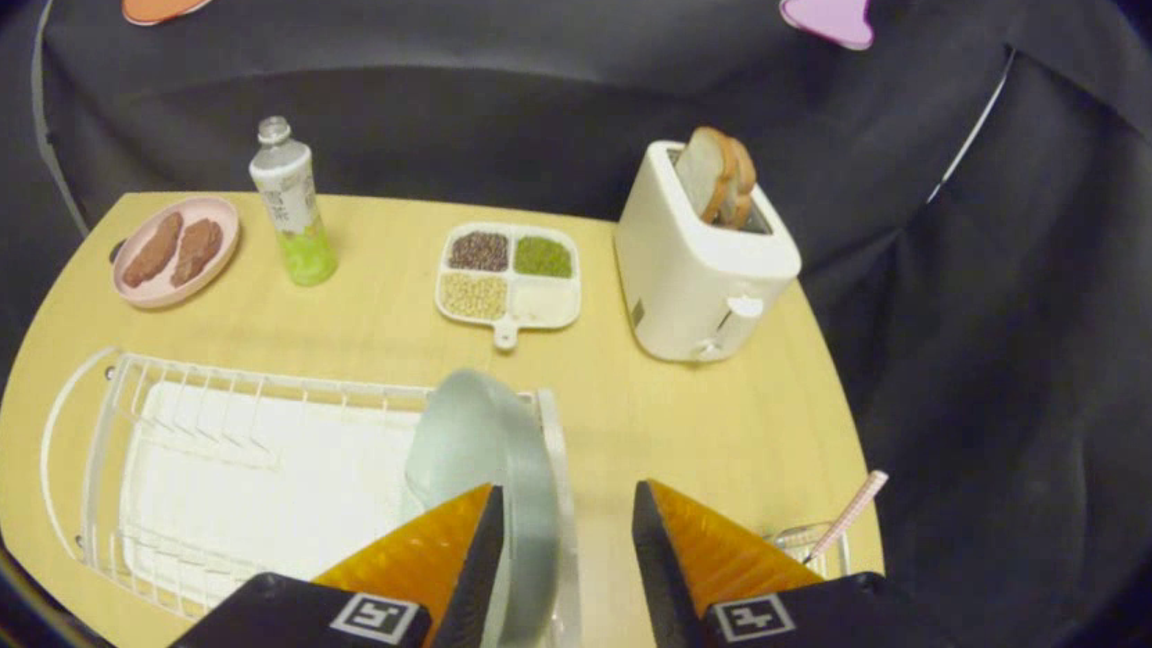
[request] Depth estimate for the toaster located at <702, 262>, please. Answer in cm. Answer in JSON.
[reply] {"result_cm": 38.3}
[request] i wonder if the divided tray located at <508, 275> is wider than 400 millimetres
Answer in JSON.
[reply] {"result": false}
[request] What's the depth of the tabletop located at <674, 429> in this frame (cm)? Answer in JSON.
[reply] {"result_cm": 44.7}
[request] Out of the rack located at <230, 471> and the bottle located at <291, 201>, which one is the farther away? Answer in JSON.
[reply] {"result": "bottle"}
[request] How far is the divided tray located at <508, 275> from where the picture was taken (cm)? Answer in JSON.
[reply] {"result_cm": 52.1}
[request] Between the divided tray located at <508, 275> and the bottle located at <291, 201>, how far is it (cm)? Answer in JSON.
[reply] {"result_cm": 26.6}
